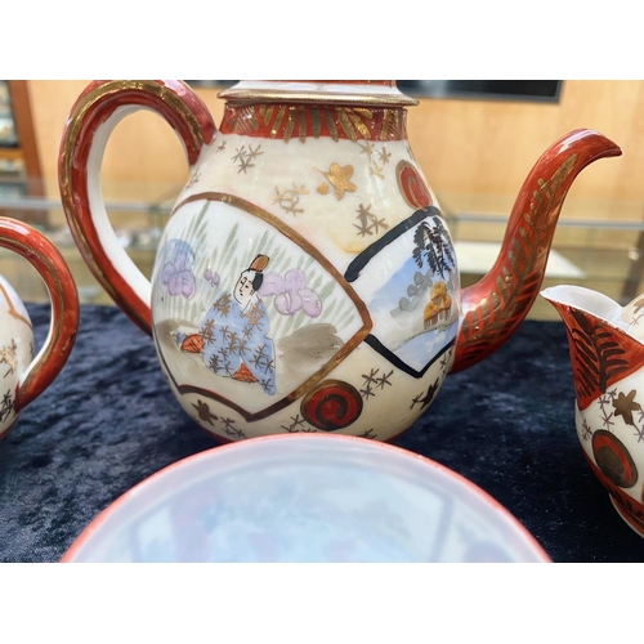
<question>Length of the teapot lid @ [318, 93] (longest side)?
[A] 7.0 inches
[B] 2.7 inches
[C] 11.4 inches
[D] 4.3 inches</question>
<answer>[B]</answer>
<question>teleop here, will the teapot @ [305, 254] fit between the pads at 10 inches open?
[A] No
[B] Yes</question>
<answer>[B]</answer>
